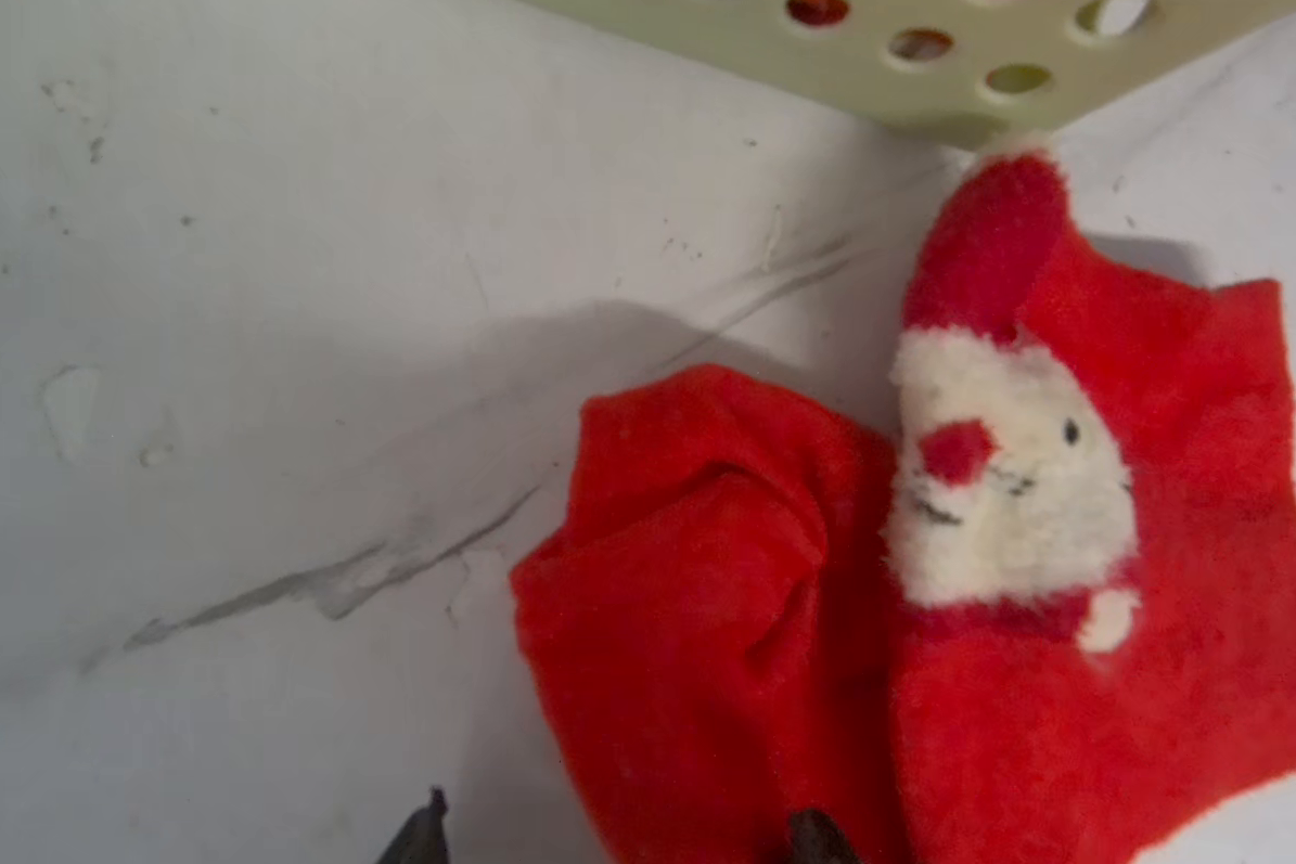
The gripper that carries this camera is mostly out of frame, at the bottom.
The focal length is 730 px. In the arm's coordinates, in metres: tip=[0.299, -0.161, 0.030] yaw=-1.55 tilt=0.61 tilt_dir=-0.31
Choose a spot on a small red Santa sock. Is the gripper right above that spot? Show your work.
Small red Santa sock: pixel (1012, 587)
Going straight down, the gripper lands at: (629, 851)
Gap right in the picture: about 0.047 m
Gap up in the picture: about 0.032 m
Picture right, in the arm's axes = (cos(yaw), sin(yaw)) = (cos(-1.55), sin(-1.55)) = (0.021, -1.000)
Picture up, in the arm's axes = (-sin(yaw), cos(yaw)) = (1.000, 0.021)
Move = gap right * picture right + gap up * picture up = 0.047 * (0.021, -1.000) + 0.032 * (1.000, 0.021) = (0.033, -0.046) m
Goal = tip + move = (0.299, -0.161) + (0.033, -0.046) = (0.332, -0.207) m
Length of the move = sqrt(0.033^2 + (-0.046)^2) = 0.057 m
Lined up (within 0.02 m)? 0.057 >= 0.02, so no
